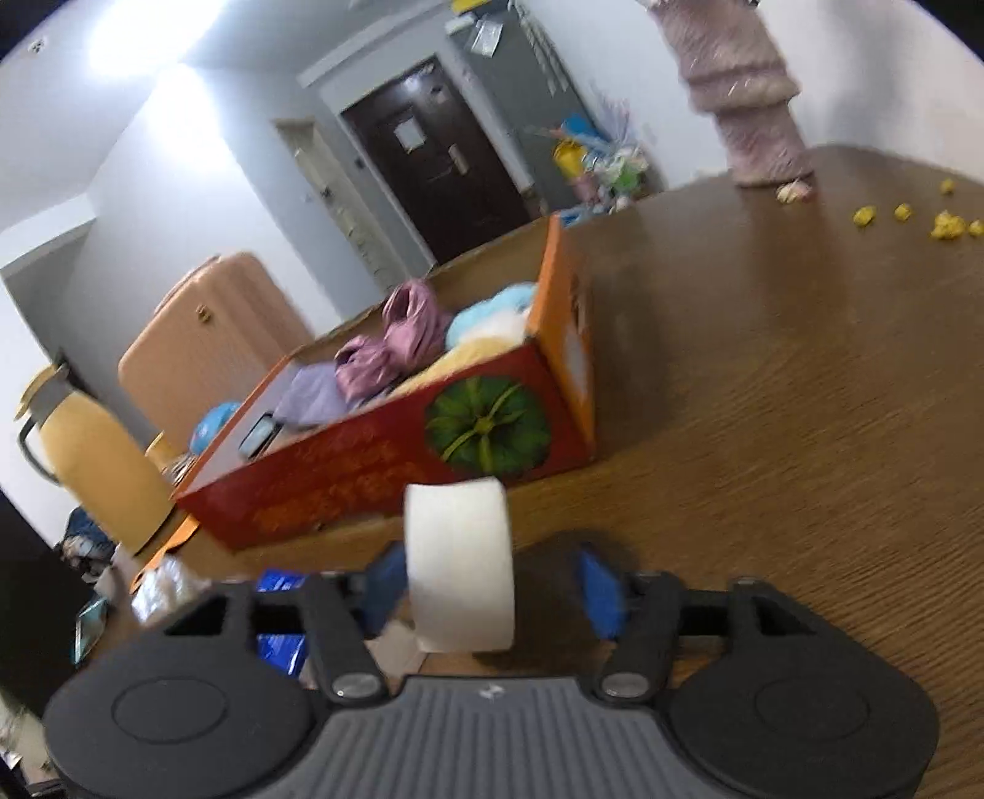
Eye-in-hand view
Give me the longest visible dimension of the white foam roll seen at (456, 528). Looks like 5.1 centimetres.
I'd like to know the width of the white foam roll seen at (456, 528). Best guess: 2.9 centimetres.
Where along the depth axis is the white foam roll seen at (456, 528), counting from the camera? It's about 12.9 centimetres away.
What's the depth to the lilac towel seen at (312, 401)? Somewhere near 41.8 centimetres.
